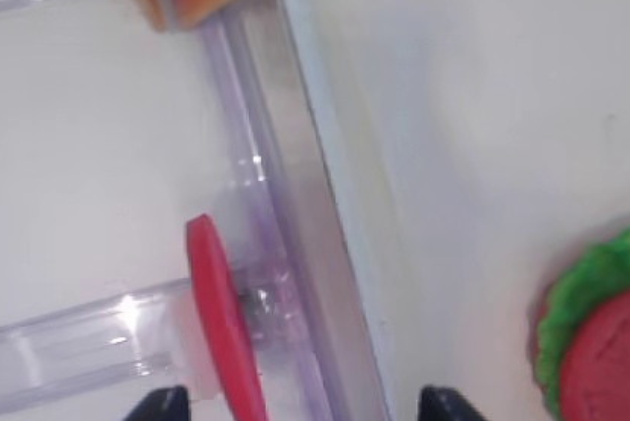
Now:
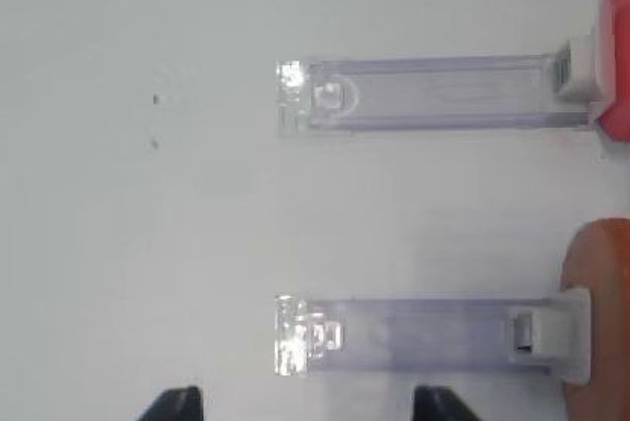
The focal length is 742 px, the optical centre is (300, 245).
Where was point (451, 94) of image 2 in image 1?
[82, 352]
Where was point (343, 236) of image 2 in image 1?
out of view
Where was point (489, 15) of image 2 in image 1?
[98, 254]
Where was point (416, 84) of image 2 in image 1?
[38, 350]
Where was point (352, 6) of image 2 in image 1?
out of view
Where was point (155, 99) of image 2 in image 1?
out of view
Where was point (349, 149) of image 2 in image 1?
out of view
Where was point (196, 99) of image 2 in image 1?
out of view
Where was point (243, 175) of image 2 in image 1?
out of view
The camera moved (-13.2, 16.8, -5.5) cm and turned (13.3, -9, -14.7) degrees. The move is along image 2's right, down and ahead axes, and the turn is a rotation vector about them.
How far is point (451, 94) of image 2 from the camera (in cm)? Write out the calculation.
Match in image 1: (82, 352)
Lens distortion: small
Corrected for the turn = (82, 352) rotated by (-13.3, 9, 14.7) degrees = (153, 481)
Shift in y = 481 − 94 = 387 px
Pixels from centre = 481 − 245 = 236 px
Depth = (focal length × move down − pixels from centre × move ahead) ÷ shift = (742 × 16.8 − 236 × (-5.5)) ÷ 387 = (12465.6 − (-1298)) ÷ 387 = 13763.6 ÷ 387 = 35.6 cm
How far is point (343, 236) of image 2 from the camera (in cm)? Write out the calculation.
Match in image 1: out of view, so can't triangulate
Estimated depth ≈ 35.6 cm
